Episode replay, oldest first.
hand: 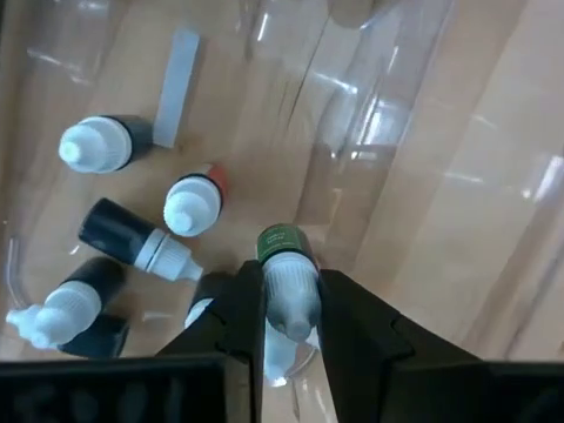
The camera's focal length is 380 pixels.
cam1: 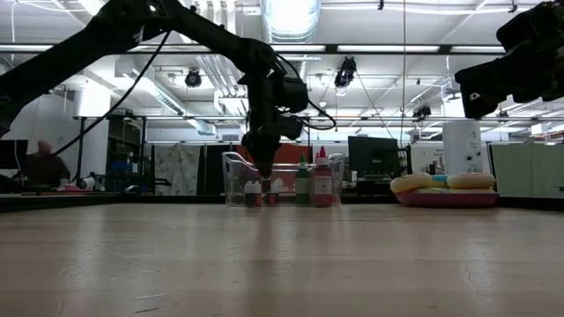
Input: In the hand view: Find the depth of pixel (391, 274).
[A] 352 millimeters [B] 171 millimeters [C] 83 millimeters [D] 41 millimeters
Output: [B]
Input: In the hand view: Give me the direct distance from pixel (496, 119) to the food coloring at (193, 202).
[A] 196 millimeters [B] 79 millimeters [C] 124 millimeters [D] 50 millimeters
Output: [C]
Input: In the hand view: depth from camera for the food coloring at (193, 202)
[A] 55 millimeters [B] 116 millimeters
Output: [B]
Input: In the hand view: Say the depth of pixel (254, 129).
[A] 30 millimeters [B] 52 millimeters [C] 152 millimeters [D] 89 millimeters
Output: [C]
